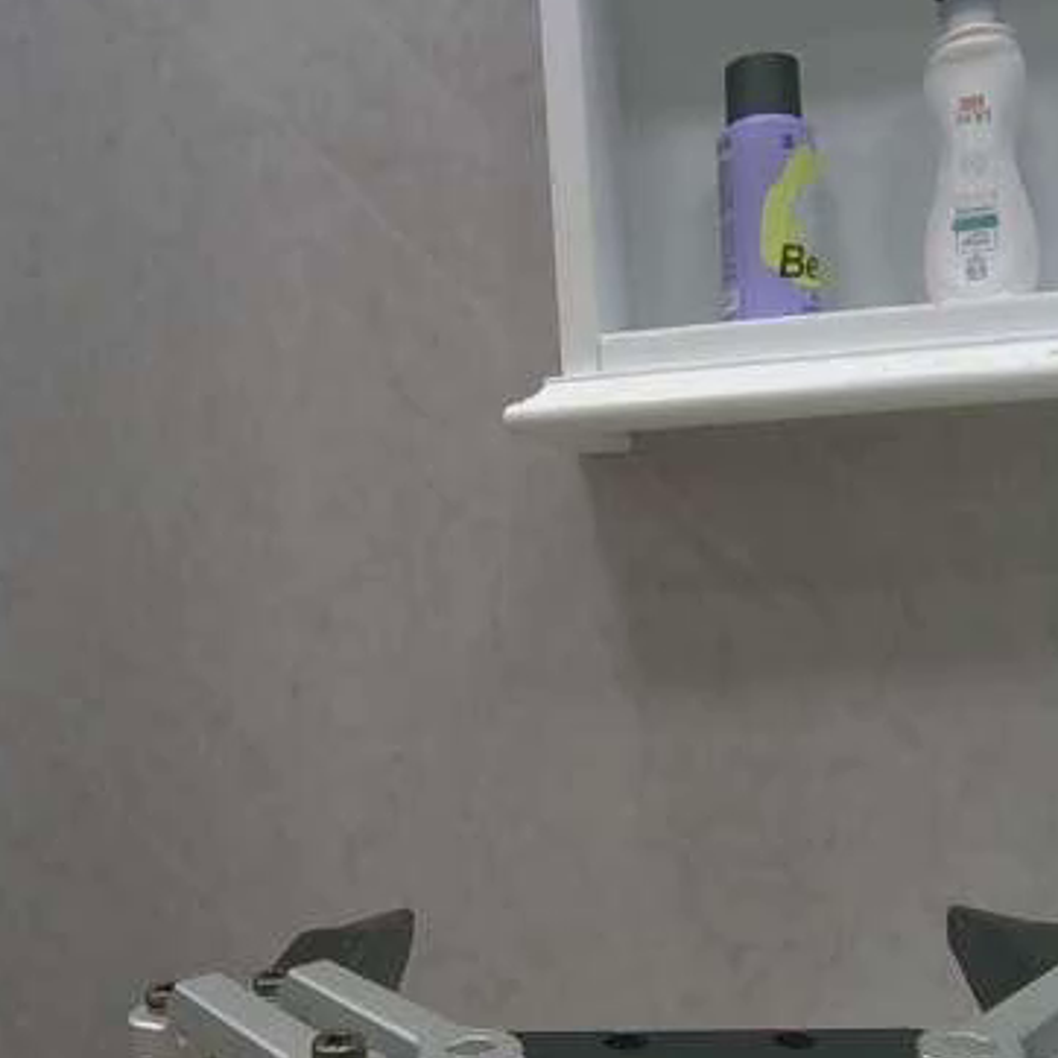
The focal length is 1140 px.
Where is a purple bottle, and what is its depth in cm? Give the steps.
Position in the image: (767, 153)
Edge pixels: (720, 187), (816, 185)
Size in pixels = √((816 - 720)² + (187 - 185)²) = 96 px
Physical size ≈ 4.2 cm
Distance = focal length · physical size / size in pixels = 1140 · 4.2 / 96 = 49.9 cm
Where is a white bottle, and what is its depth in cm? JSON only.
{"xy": [980, 241], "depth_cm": 48.0}
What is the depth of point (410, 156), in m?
0.581
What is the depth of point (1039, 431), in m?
0.540
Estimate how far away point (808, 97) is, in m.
0.542
